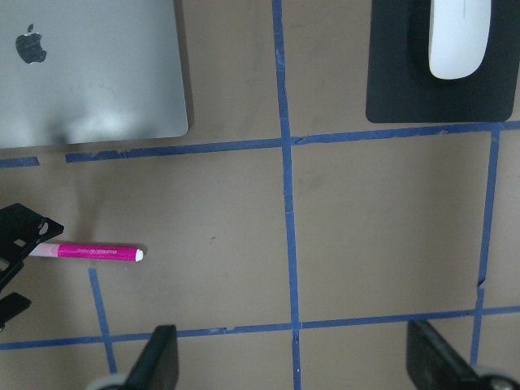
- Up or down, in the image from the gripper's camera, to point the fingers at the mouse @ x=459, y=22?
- up
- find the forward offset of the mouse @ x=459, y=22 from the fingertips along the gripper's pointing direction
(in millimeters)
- 236 mm
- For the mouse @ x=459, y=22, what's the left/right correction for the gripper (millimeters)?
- right by 183 mm
